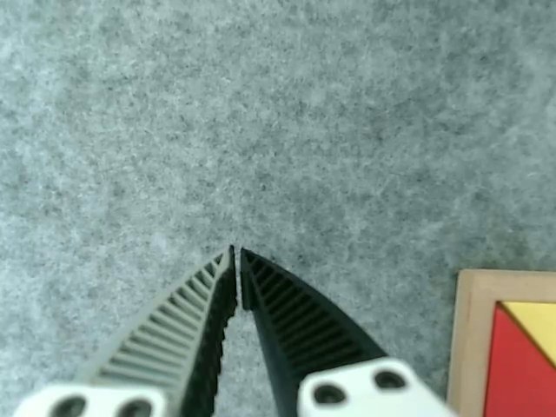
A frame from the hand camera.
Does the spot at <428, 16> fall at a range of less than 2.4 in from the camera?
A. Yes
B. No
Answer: B
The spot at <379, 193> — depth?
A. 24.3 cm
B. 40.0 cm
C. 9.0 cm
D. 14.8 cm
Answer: D
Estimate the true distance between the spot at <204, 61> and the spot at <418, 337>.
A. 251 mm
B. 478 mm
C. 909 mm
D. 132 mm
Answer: D
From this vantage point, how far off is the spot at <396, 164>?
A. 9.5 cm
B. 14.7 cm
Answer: B
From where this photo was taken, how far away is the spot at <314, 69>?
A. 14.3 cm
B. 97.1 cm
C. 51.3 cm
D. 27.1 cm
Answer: A
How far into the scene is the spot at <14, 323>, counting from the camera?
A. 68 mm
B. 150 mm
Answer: B
